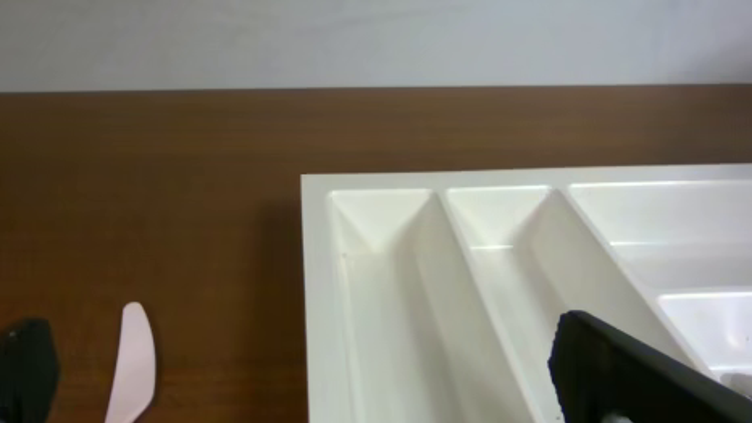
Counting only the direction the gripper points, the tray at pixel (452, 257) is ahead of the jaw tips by 18.6 centimeters.
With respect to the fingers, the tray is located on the right.
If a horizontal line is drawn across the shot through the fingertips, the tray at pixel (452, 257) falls above it.
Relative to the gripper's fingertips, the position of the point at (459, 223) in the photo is higher.
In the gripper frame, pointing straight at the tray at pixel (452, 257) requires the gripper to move down.
